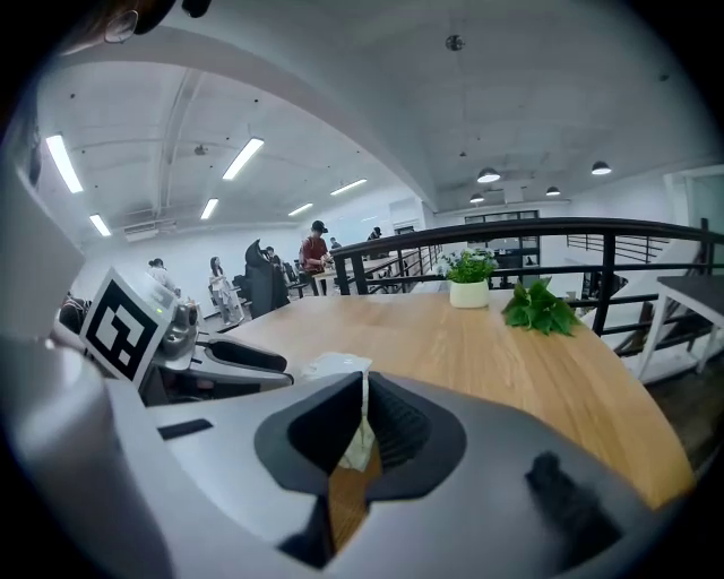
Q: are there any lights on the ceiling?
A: yes, several
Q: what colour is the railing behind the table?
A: black
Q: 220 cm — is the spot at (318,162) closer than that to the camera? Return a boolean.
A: false
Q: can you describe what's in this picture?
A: a gripper is holding something thin and pale over a wooden table with green plants on it, with another gripper to the left and people in a big white room behind.
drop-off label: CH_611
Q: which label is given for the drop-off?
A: the drop-off label is CH_611.
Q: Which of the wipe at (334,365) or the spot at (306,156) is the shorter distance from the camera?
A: The wipe at (334,365) is the nearer one.
